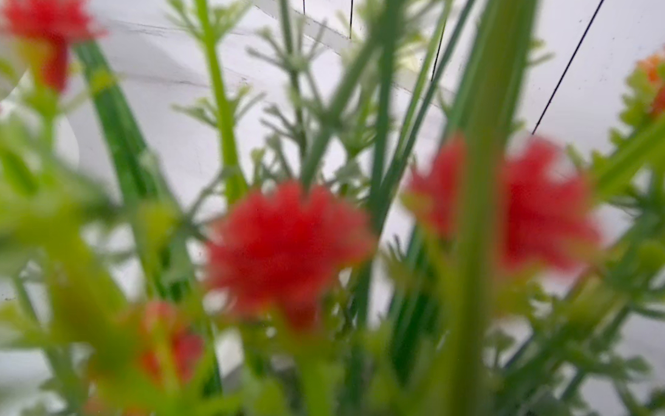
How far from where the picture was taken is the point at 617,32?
19.5 cm

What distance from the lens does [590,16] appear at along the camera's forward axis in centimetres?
19.9

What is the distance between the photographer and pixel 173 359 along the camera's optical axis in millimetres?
46

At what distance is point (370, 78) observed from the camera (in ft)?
0.20

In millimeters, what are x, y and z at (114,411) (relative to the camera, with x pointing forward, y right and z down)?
(43, -22, 19)

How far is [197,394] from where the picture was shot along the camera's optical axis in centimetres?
5.2

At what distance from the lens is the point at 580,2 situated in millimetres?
197

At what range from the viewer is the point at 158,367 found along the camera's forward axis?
45 millimetres

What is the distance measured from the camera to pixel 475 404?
4.3cm

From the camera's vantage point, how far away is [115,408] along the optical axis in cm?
4.2
